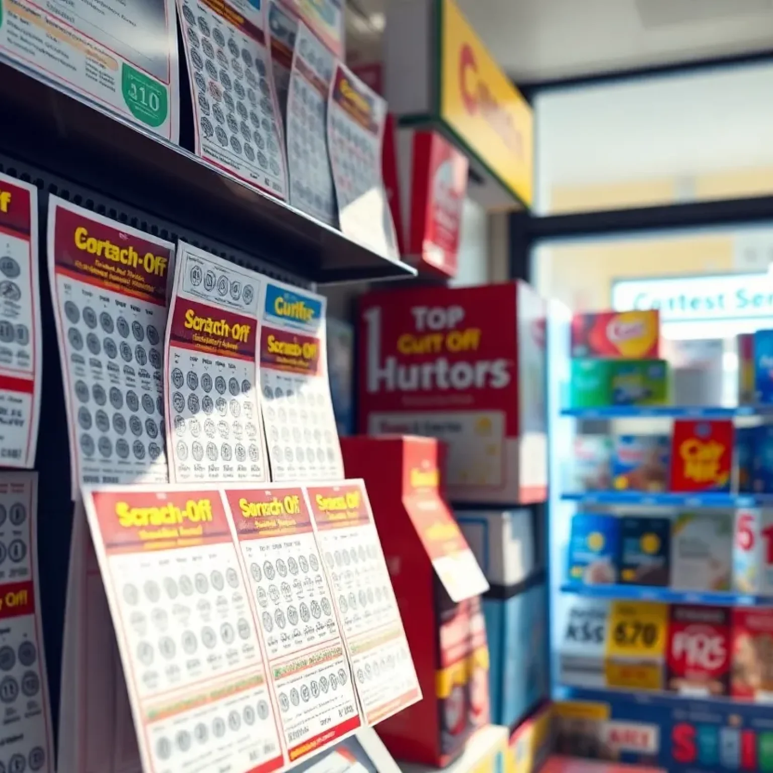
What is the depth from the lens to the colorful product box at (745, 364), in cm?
297.5
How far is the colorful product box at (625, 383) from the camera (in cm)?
312.1
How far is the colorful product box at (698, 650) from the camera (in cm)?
296.5
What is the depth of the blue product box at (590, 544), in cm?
312.9
